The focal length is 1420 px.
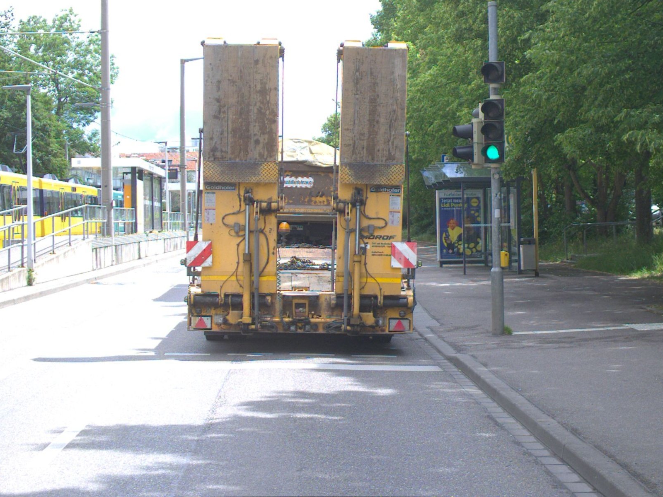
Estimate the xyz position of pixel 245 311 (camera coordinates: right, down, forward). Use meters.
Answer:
(-0.94, 0.68, 15.52)

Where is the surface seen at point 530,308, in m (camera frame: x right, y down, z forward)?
(3.07, 0.92, 21.92)

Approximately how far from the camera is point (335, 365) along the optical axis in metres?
14.9

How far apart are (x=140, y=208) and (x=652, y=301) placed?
28.0 meters

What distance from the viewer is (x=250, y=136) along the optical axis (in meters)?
15.2

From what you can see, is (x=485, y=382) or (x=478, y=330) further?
(x=478, y=330)

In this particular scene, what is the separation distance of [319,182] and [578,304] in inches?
240

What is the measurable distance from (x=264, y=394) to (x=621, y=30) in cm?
845

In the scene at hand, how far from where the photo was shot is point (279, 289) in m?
15.4

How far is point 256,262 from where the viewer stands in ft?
49.9

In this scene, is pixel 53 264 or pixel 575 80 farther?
pixel 53 264

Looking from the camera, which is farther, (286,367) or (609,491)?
(286,367)

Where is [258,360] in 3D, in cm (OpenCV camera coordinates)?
(-78, 120, 1525)

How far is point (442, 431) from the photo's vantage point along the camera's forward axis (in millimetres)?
10393

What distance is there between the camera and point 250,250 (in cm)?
1532

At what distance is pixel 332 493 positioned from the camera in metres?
7.91

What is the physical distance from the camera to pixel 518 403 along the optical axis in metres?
11.4

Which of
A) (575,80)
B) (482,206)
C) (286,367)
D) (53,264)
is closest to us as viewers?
(286,367)

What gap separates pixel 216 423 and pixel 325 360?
475 cm

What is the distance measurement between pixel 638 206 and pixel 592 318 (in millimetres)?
24725

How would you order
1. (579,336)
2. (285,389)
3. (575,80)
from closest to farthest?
(285,389)
(579,336)
(575,80)

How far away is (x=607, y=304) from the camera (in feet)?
72.6

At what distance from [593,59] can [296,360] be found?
625 centimetres
